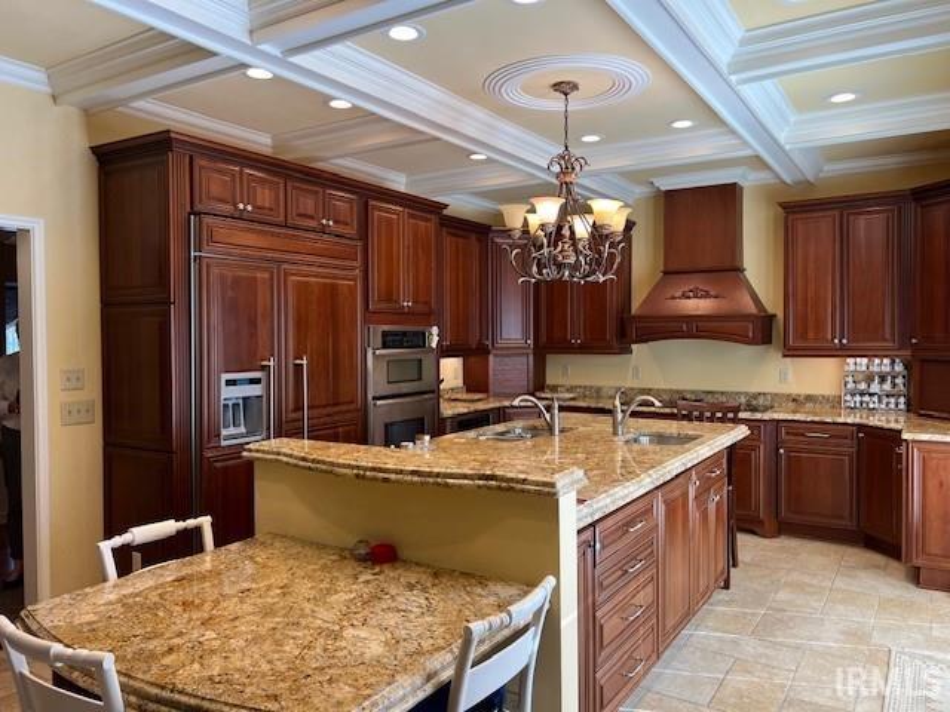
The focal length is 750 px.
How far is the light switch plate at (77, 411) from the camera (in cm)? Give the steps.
Edges: (60, 412), (95, 412)
True size ≈ 18.1 cm
Apparent size = 95 − 60 = 35 px
Depth = focal length × true size ÷ apparent size = 750 × 18.1 ÷ 35 = 387.9 cm
